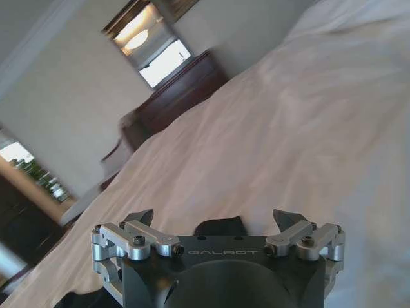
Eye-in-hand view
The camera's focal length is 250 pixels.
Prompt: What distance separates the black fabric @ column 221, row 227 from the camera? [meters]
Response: 0.302

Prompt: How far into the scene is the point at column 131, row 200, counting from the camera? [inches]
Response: 27.3

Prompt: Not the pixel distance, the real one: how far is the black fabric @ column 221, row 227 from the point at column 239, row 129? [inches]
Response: 11.8

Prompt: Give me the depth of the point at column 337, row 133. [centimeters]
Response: 32.0

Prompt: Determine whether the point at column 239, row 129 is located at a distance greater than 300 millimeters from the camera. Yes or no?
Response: Yes.

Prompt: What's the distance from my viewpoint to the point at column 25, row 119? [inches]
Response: 145.6

